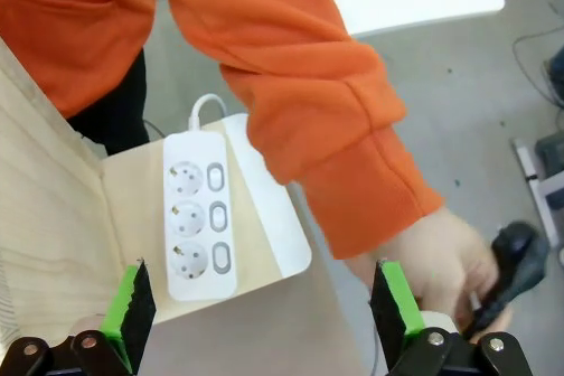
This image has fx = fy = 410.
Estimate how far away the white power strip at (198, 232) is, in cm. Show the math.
Physical size ≈ 17.5 cm
Endpoints: (191, 131), (203, 299)
Size in the image = √((203 - 191)² + (299 - 131)²) = 168 px
Distance from the camera = focal length × physical size / size in the image = 410 × 17.5 / 168 = 42.7 cm
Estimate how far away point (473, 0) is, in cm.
67.6
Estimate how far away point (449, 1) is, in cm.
66.6
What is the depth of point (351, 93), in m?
0.224
